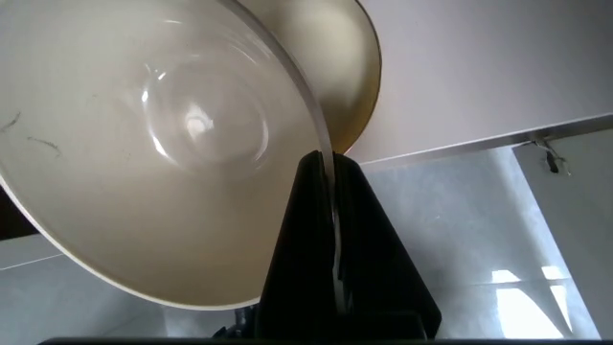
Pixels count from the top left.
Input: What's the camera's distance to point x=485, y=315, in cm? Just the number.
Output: 60.4
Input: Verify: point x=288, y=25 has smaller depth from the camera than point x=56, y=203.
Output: no
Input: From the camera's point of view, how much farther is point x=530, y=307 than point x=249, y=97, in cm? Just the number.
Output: 41.1
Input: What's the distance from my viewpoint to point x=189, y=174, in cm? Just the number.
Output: 18.8
